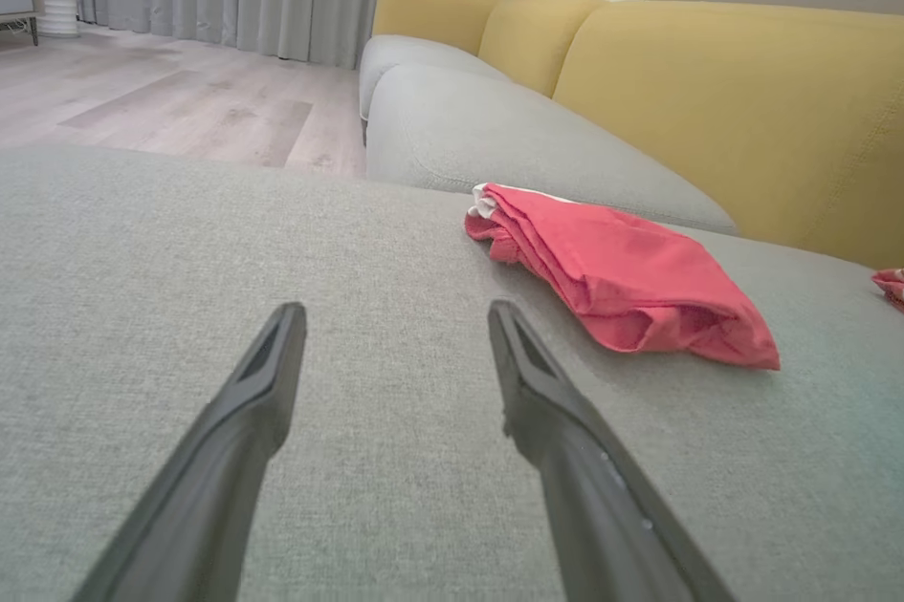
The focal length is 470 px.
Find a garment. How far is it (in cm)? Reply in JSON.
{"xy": [650, 294], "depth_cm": 24.6}
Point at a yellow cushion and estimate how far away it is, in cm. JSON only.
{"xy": [536, 20], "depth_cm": 188.6}
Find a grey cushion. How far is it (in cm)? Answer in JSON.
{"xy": [31, 302], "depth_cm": 22.4}
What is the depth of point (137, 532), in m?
0.056
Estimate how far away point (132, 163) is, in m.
0.399
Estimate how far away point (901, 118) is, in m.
0.600
